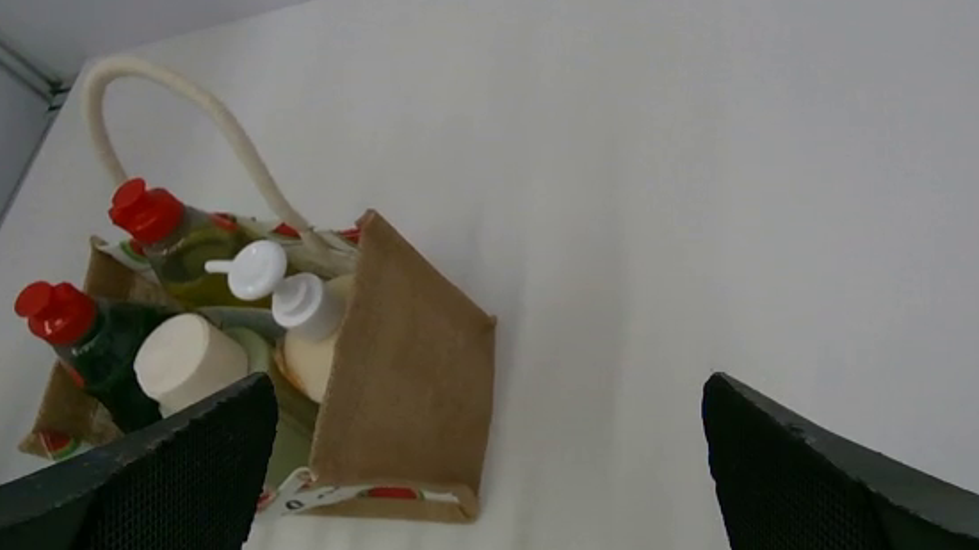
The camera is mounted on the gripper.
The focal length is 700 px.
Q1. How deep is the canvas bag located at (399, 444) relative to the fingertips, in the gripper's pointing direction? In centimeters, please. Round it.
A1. 9 centimeters

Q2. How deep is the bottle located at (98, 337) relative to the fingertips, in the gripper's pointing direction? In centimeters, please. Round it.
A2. 13 centimeters

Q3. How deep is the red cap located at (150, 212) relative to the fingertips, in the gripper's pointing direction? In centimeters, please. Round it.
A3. 18 centimeters

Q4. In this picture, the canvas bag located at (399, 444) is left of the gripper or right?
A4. Left

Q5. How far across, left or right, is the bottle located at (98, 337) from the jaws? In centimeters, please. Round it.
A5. Left 21 centimeters

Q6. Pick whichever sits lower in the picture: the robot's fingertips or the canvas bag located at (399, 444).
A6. The canvas bag located at (399, 444)

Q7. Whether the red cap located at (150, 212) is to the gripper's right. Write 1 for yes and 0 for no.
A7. 0

